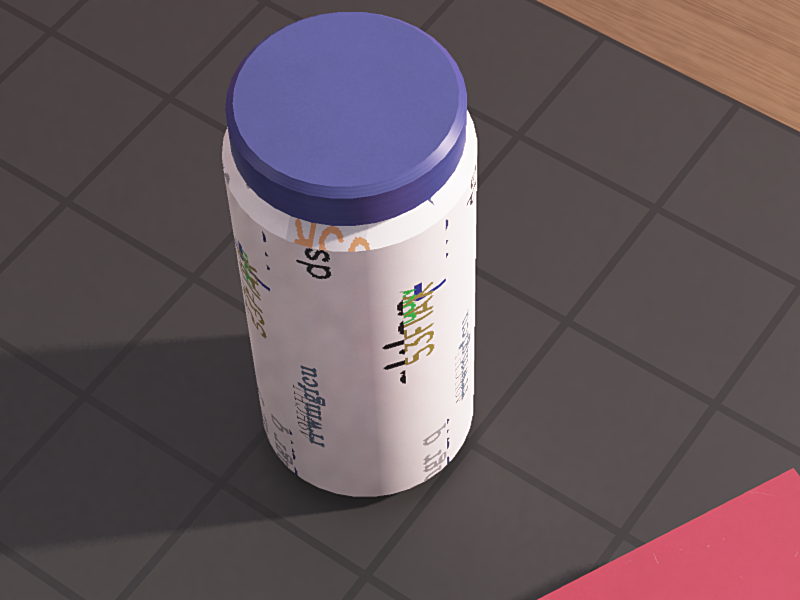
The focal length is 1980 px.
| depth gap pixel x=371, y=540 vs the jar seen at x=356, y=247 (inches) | 4.0 |
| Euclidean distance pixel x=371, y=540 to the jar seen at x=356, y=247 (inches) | 5.2 |
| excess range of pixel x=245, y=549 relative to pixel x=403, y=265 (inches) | 3.6 |
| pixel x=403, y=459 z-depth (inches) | 22.4 |
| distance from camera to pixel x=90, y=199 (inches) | 25.8 |
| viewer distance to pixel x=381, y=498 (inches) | 23.2 |
